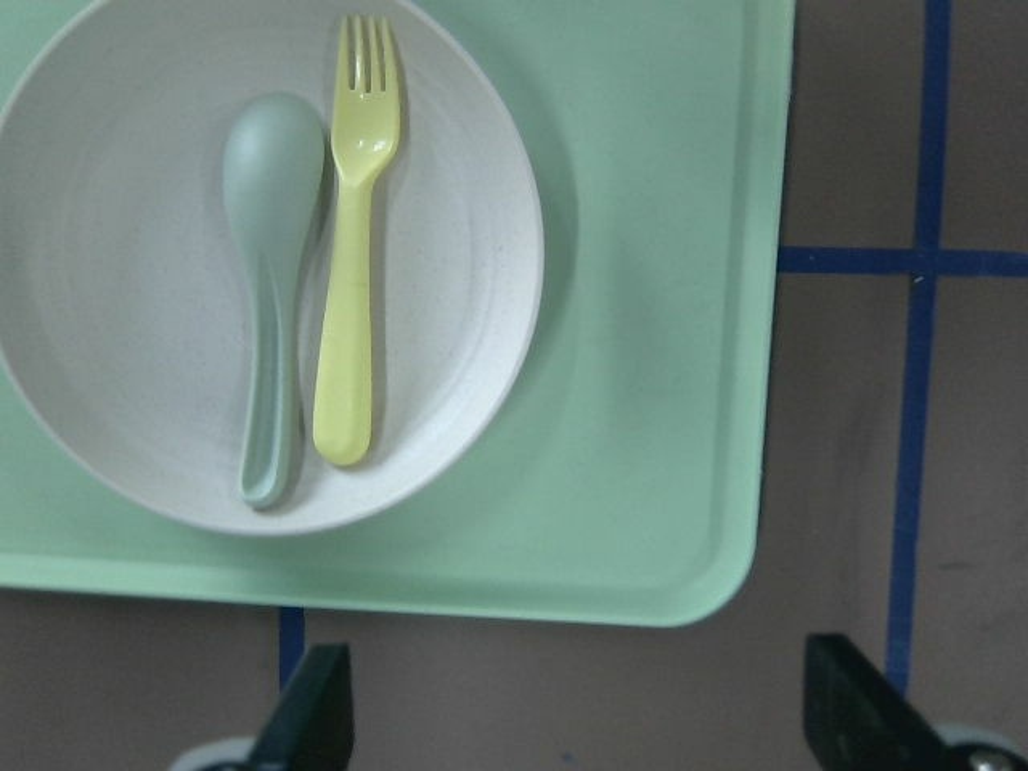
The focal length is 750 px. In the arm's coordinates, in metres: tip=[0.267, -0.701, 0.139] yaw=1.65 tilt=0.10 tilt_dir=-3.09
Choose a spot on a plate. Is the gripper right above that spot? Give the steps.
Plate: pixel (126, 346)
Going straight down, the gripper lands at: (550, 533)
Offset right in the picture ≈ -0.160 m
Offset up in the picture ≈ 0.076 m
Picture right, in the arm's axes = (cos(yaw), sin(yaw)) = (cos(1.65), sin(1.65)) = (-0.079, 0.997)
Picture up, in the arm's axes = (-sin(yaw), cos(yaw)) = (-0.997, -0.079)
Move = offset right * picture right + offset up * picture up = -0.160 * (-0.079, 0.997) + 0.076 * (-0.997, -0.079) = (-0.063, -0.166) m
New position = tip + move = (0.267, -0.701) + (-0.063, -0.166) = (0.204, -0.867) m
Distance to move = sqrt((-0.063)^2 + (-0.166)^2) = 0.178 m
Lined up (within 0.02 m)? 0.178 >= 0.02, so no
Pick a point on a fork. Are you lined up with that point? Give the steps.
Fork: pixel (365, 113)
Going straight down, the gripper lands at: (550, 533)
Offset right in the picture ≈ -0.065 m
Offset up in the picture ≈ 0.159 m
Picture right, in the arm's axes = (cos(yaw), sin(yaw)) = (cos(1.65), sin(1.65)) = (-0.079, 0.997)
Picture up, in the arm's axes = (-sin(yaw), cos(yaw)) = (-0.997, -0.079)
Move = offset right * picture right + offset up * picture up = -0.065 * (-0.079, 0.997) + 0.159 * (-0.997, -0.079) = (-0.153, -0.077) m
New position = tip + move = (0.267, -0.701) + (-0.153, -0.077) = (0.114, -0.778) m
Distance to move = sqrt((-0.153)^2 + (-0.077)^2) = 0.171 m
Lined up (within 0.02 m)? 0.171 >= 0.02, so no
